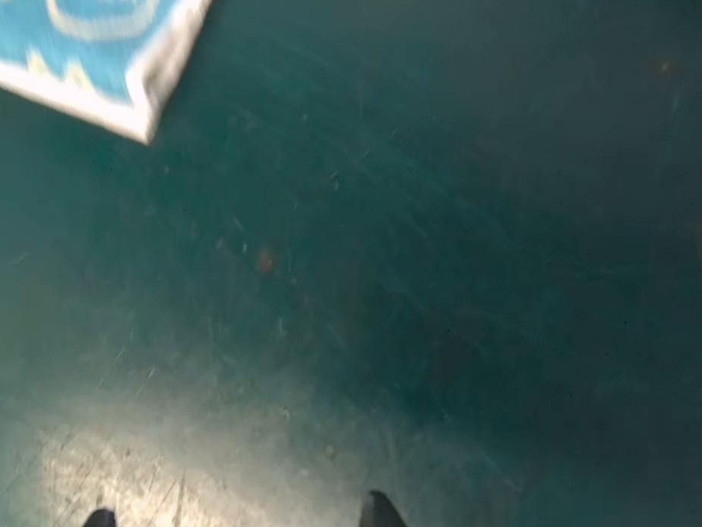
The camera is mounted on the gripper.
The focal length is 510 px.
* **the surface at (551, 63) camera depth:** 18.3 cm
* **straight-line distance the surface at (309, 328) to the surface at (355, 97):** 7.8 cm
* **the surface at (305, 296) → the surface at (217, 465) length:** 6.5 cm
* **viewer distance to the surface at (217, 465):** 17.8 cm
